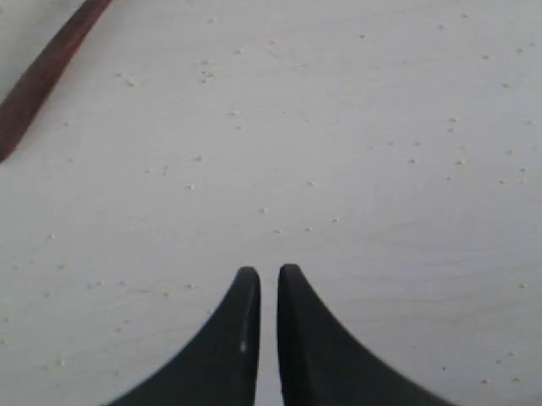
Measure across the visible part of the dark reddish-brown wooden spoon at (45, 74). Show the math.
True span ≈ 1.5 cm
Edge pixels: (31, 65), (56, 81)
Span in the image = √((56 − 31)² + (81 − 65)²) = 30 px
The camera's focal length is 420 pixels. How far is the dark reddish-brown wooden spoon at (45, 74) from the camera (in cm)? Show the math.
Depth = focal length × true span ÷ span in the image = 420 × 1.5 ÷ 30 = 21.0 cm
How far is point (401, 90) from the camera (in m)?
0.212
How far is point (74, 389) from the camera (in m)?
0.197
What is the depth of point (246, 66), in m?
0.207
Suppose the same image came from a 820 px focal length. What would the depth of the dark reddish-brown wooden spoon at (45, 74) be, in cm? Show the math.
Depth = focal length × true span ÷ span in the image = 820 × 1.5 ÷ 30 = 41.0 cm
